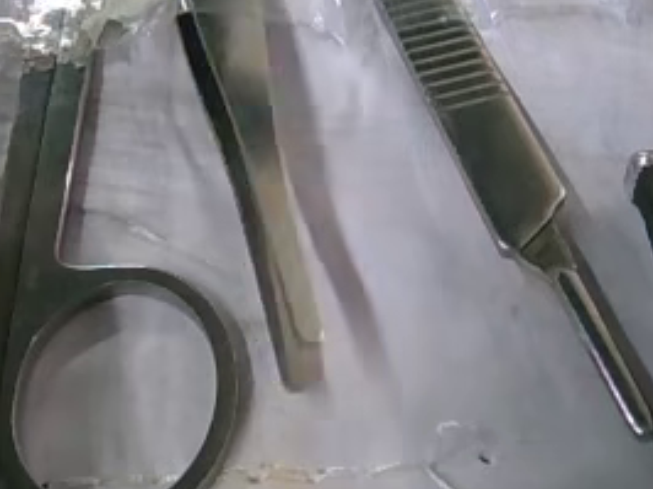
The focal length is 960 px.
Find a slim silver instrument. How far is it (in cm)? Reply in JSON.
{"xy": [509, 168], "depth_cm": 10.1}
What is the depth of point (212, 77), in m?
0.11
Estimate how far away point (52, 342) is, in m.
0.10
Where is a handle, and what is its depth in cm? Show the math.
Pixel: (72, 291)
Opposite edges: (4, 379), (237, 429)
Span in the image = √((237 - 4)² + (429 - 379)²) = 238 px
Real span ≈ 2.3 cm
Distance = focal length · real span / span in the image = 960 · 2.3 / 238 = 9.3 cm
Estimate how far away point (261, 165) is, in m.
0.10
